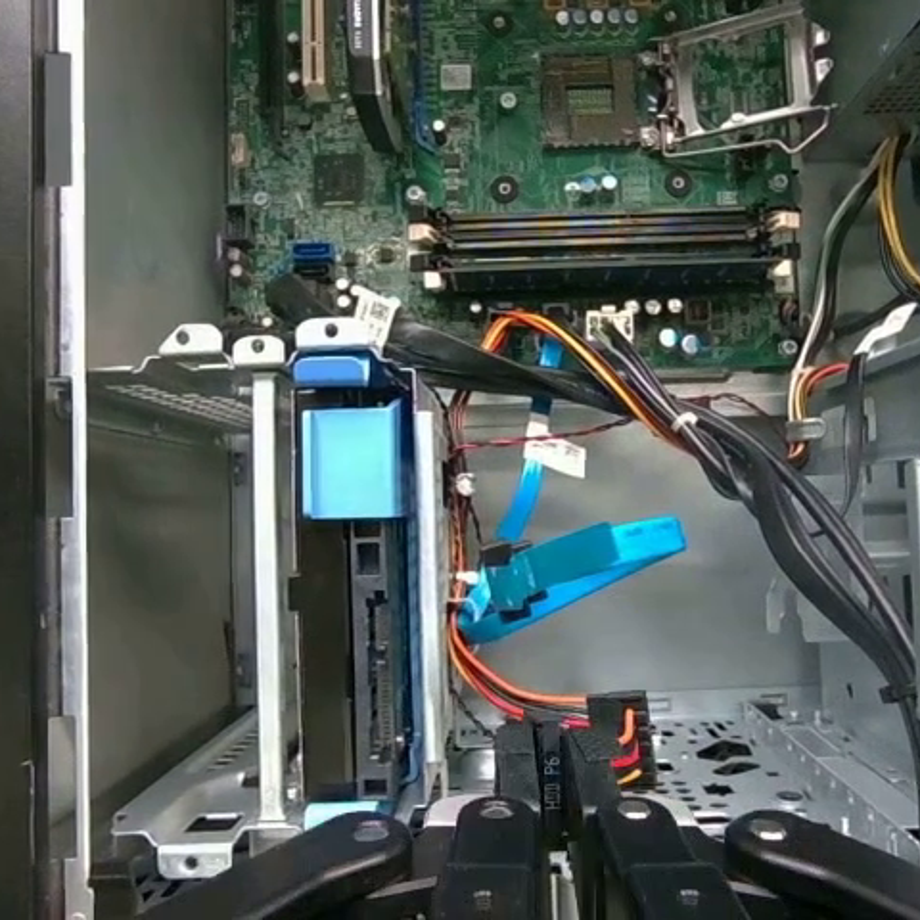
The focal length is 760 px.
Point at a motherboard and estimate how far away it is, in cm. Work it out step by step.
Location: (451, 158)
Endpoints: (229, 185), (796, 185)
Size in the image = 796 − 229 = 567 px
Real size ≈ 24.5 cm
Distance from the camera = focal length × real size / size in the image = 760 × 24.5 / 567 = 32.8 cm
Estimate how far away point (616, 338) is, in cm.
28.4
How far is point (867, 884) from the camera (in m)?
0.097
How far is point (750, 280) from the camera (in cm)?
31.6
